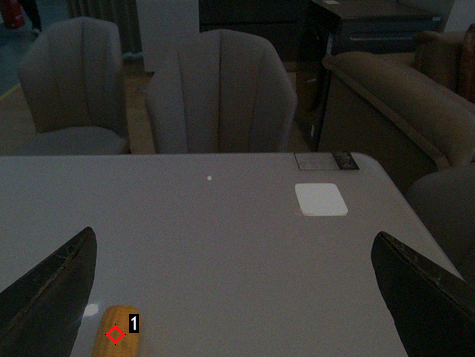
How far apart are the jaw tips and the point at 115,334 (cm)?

34.9 centimetres.

